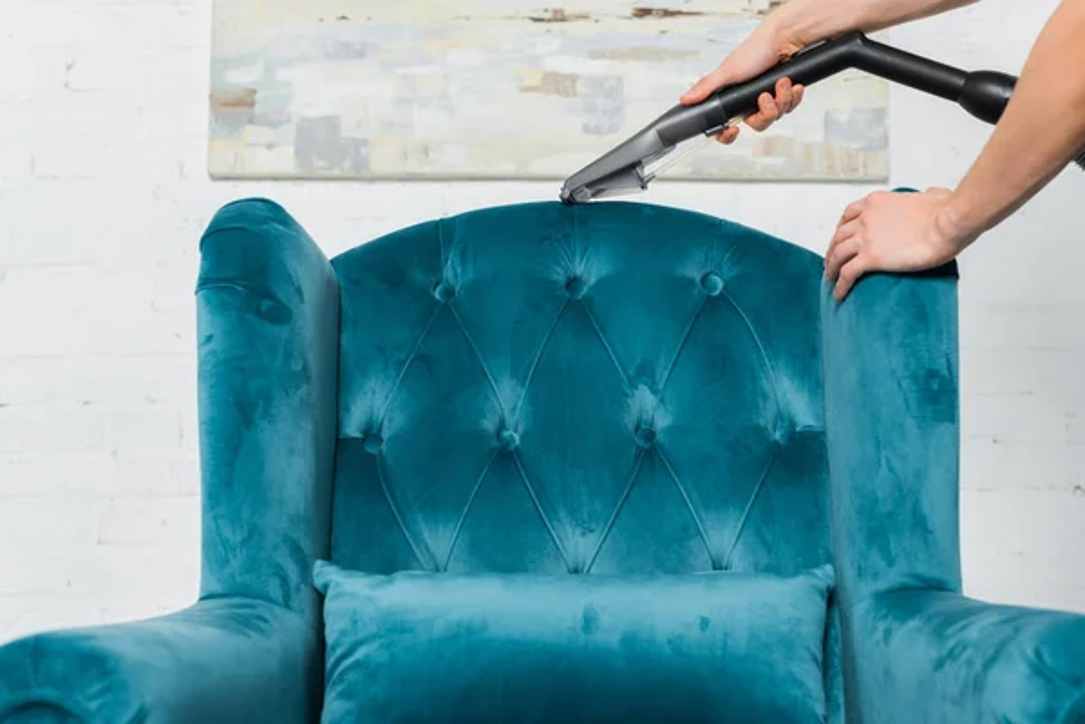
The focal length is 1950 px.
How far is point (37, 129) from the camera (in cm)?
243.4
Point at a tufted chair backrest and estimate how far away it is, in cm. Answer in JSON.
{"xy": [581, 395], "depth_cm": 204.4}
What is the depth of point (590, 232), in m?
2.110
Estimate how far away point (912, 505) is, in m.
1.833
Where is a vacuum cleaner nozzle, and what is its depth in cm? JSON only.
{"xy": [745, 95], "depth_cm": 194.3}
